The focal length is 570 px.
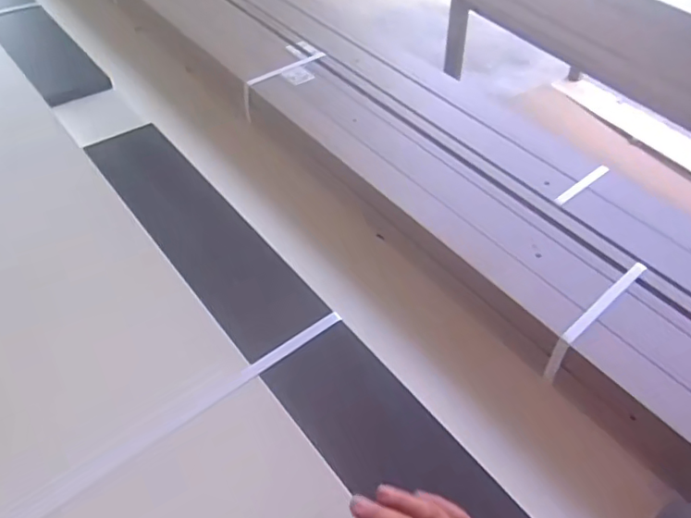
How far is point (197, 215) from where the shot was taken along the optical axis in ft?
2.31

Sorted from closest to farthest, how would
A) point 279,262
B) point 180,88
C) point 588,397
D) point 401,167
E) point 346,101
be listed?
1. point 588,397
2. point 279,262
3. point 401,167
4. point 346,101
5. point 180,88

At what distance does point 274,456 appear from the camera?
0.51 metres

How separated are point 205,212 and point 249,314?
0.16m

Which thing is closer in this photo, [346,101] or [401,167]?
[401,167]

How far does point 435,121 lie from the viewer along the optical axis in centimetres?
84.6

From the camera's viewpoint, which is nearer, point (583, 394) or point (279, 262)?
point (583, 394)

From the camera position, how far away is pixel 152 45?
3.725 feet

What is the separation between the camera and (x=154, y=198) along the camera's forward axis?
72.7 cm

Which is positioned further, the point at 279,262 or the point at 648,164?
the point at 648,164

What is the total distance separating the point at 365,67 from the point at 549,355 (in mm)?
588

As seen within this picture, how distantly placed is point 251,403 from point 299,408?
0.04 meters

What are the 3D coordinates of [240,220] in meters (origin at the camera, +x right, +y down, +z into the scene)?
(-0.123, -0.048, 0.698)

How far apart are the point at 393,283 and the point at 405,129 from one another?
0.755 ft

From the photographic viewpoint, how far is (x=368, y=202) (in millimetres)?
769

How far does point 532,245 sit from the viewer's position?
0.68 m

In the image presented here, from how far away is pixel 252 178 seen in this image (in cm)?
95.2

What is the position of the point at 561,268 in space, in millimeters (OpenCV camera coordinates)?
(251, 11, 647)

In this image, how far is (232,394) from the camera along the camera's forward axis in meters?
0.55

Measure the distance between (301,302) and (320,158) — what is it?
0.28m

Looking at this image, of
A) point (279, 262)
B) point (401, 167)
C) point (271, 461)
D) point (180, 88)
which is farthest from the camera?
point (180, 88)

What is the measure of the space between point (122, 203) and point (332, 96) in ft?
1.18

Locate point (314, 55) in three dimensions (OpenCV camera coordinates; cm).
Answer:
(-5.4, -35.2, 96.6)
